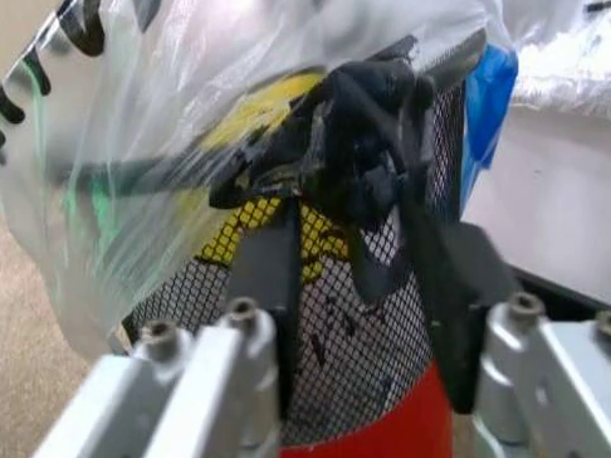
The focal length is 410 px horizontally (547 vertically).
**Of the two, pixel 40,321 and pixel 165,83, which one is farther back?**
pixel 40,321

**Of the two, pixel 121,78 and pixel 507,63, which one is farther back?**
pixel 507,63

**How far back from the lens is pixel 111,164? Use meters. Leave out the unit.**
0.139

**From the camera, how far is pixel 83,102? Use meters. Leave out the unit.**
0.133

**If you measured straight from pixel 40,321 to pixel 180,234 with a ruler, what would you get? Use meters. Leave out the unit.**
0.618

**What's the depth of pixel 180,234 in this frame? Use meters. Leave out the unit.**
0.144

